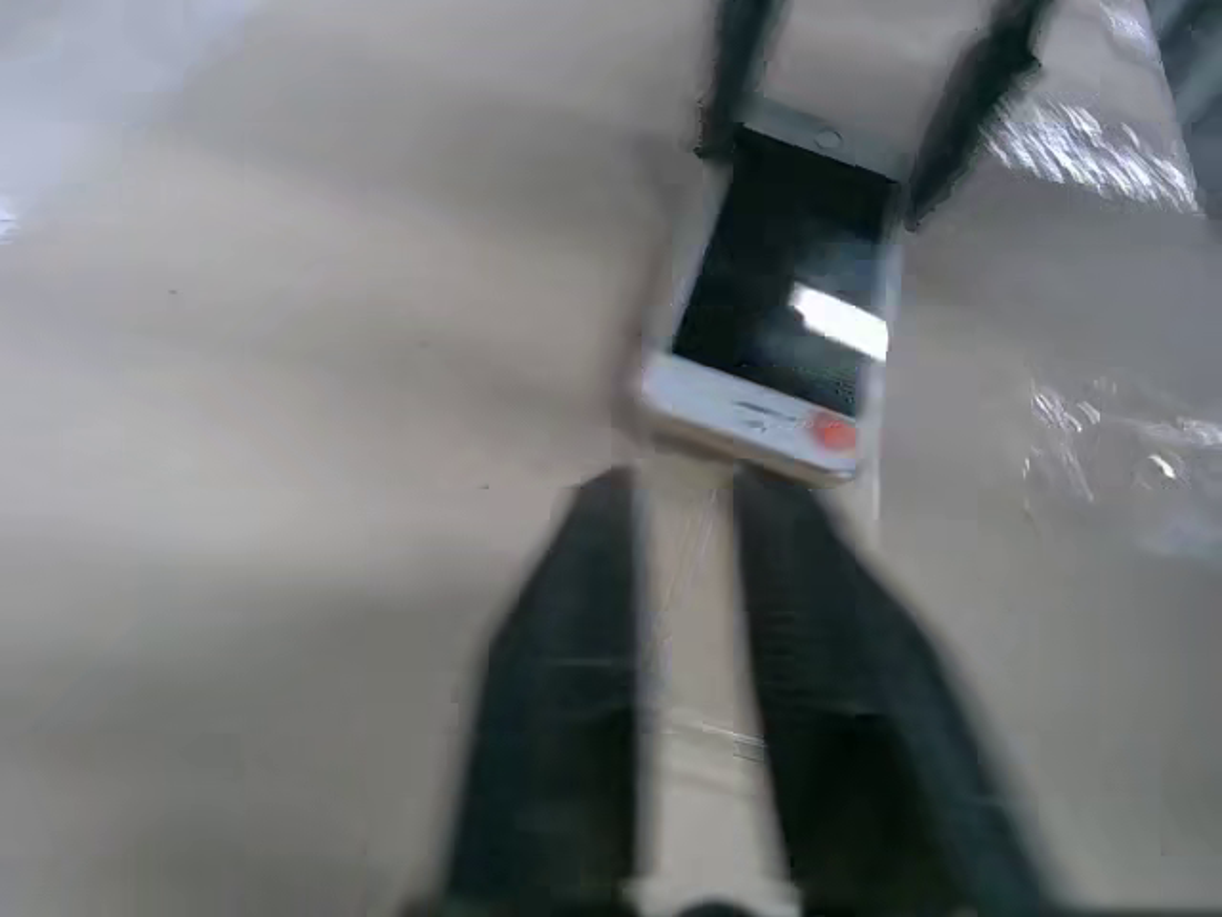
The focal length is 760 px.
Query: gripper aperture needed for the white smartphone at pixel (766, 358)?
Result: 57 mm
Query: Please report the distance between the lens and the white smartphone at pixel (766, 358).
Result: 179 mm
